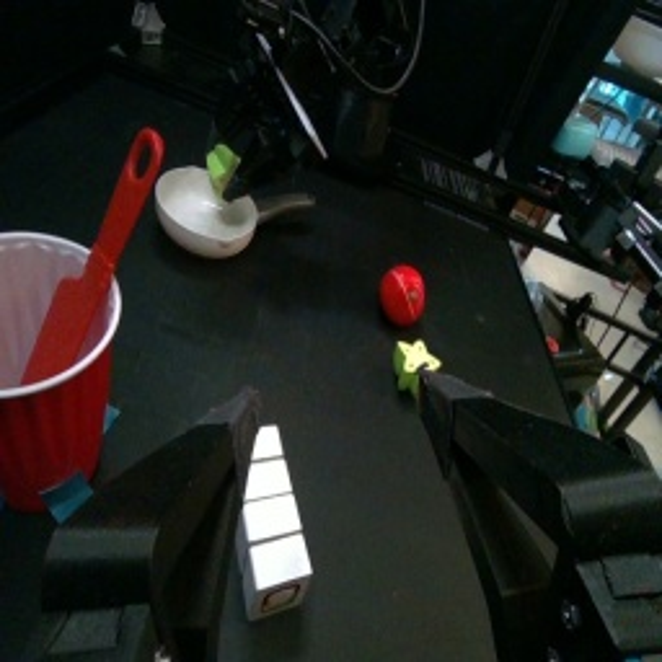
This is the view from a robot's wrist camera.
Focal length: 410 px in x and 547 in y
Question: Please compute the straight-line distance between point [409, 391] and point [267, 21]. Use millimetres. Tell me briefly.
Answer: About 328 mm, straight-line.

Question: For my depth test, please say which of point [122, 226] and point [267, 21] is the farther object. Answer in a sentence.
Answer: That would be point [267, 21].

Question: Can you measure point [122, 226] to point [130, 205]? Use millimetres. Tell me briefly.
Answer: Close to 10 mm.

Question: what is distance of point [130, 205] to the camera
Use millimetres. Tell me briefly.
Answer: Somewhere near 234 mm.

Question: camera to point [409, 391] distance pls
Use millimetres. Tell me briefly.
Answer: Estimated at 444 mm.

